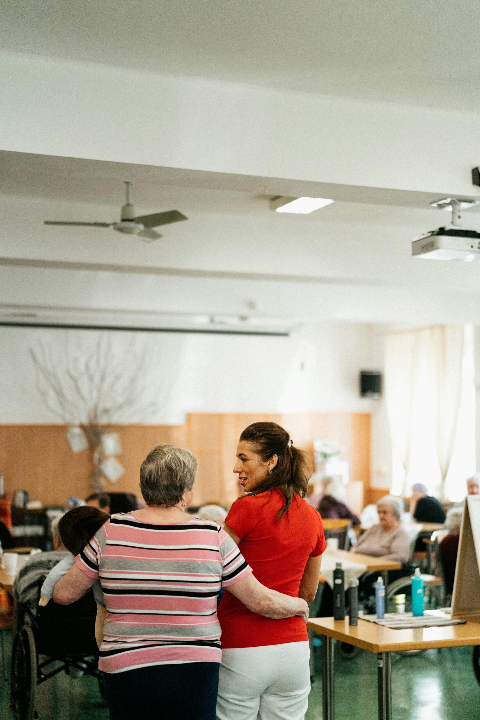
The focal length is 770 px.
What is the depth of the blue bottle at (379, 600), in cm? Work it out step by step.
Edge pixels: (380, 576), (380, 618)
Real size: about 22.7 cm
Size in pixels = 618 - 576 = 42 px
Distance = focal length * real size / size in pixels = 770 * 22.7 / 42 = 416.2 cm
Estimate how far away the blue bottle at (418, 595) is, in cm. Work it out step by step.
Edge pixels: (417, 567), (418, 616)
Real size: about 27.1 cm
Size in pixels = sqrt((418 - 417)^2 + (616 - 567)^2) = 49 px
Distance = focal length * real size / size in pixels = 770 * 27.1 / 49 = 425.9 cm
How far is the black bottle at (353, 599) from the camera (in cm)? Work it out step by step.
Edge pixels: (354, 578), (352, 625)
Real size: about 24.7 cm
Size in pixels = sqrt((354 - 352)^2 + (625 - 578)^2) = 47 px
Distance = focal length * real size / size in pixels = 770 * 24.7 / 47 = 404.7 cm
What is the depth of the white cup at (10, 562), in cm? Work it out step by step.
Edge pixels: (9, 552), (9, 575)
Real size: about 15.7 cm
Size in pixels = 575 - 552 = 23 px
Distance = focal length * real size / size in pixels = 770 * 15.7 / 23 = 525.6 cm
